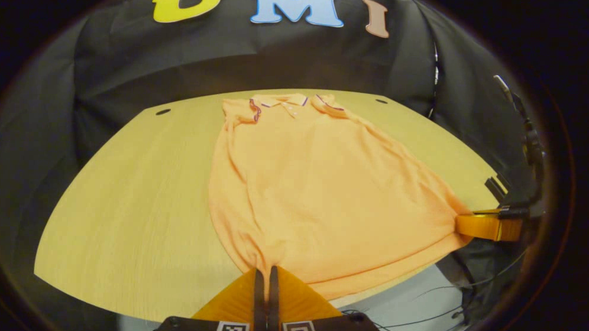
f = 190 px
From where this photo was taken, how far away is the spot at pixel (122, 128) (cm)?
43.5 centimetres.
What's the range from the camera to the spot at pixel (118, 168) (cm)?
25.1 centimetres.
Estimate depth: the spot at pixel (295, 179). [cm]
24.8 centimetres.
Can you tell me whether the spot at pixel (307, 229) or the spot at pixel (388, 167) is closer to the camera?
The spot at pixel (307, 229).
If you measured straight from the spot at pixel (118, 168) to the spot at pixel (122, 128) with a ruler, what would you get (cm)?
33.6 centimetres.
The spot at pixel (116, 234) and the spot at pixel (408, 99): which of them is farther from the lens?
The spot at pixel (408, 99).
